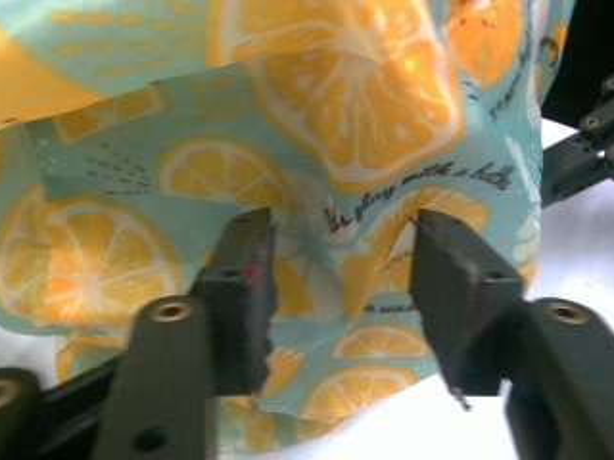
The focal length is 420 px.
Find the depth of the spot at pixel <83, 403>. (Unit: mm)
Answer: The depth is 63 millimetres.
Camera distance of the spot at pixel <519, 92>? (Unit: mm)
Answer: The depth is 109 millimetres.
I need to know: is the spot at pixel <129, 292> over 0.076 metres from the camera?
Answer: yep
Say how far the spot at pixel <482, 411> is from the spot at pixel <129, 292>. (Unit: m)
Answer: About 0.179 metres, straight-line.
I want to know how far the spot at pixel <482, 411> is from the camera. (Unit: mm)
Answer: 207 millimetres from the camera.
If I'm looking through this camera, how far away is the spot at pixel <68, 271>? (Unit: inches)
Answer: About 4.6 inches from the camera.
